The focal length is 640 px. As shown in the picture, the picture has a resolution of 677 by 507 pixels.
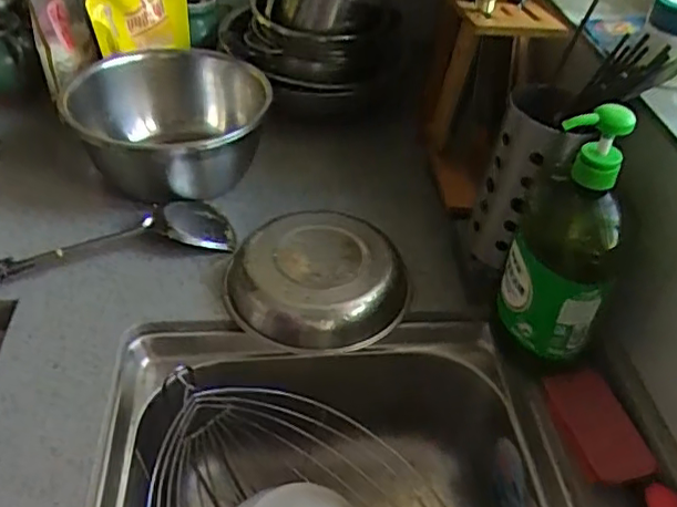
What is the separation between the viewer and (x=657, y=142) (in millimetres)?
534

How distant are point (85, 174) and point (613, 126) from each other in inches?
26.03

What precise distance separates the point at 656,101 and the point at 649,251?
5.59 inches

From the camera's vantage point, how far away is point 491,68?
2.500 feet

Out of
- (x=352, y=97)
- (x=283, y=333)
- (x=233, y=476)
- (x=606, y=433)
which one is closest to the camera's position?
(x=606, y=433)

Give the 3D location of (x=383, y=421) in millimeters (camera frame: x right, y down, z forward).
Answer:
(52, 192, 736)

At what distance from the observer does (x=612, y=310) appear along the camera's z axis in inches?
24.18

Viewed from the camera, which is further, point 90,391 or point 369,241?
point 369,241

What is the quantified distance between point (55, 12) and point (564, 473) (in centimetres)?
95.2

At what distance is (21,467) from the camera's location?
1.789 feet

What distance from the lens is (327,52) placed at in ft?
3.440

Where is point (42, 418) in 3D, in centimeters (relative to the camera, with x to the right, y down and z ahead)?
(-26.7, 15.0, 58.8)

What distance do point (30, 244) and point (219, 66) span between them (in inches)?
14.31

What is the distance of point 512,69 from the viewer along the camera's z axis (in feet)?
2.565

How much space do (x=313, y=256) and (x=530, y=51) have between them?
0.359 meters

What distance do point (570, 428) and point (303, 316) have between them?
28.4cm

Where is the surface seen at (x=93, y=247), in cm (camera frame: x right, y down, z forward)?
(-27.4, -0.7, 73.0)

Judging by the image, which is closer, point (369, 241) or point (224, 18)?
point (369, 241)

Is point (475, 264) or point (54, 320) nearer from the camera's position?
point (54, 320)

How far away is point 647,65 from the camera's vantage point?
562mm

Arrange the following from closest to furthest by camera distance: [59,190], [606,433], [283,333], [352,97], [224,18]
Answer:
[606,433] < [283,333] < [59,190] < [352,97] < [224,18]

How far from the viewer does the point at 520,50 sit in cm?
75.8

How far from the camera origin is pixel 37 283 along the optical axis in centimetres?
70.4
